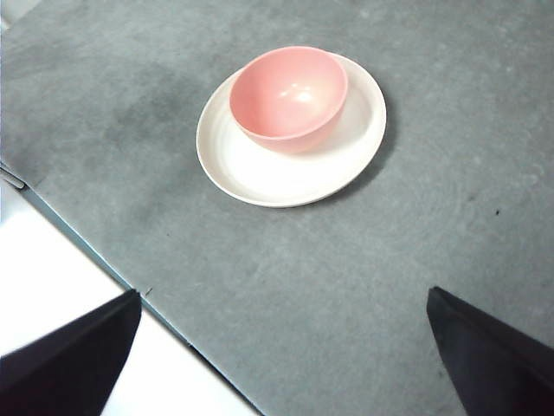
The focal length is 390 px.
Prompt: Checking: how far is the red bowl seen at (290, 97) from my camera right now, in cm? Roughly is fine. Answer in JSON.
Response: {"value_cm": 44}

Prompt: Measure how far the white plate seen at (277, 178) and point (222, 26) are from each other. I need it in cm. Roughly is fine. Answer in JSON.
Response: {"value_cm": 27}

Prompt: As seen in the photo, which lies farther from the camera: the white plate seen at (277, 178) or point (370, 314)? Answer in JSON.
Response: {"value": "white plate seen at (277, 178)"}

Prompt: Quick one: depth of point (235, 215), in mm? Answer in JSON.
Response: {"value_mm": 401}

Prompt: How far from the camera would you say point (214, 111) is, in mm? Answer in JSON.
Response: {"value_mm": 443}

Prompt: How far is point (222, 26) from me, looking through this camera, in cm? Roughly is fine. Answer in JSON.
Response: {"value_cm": 54}

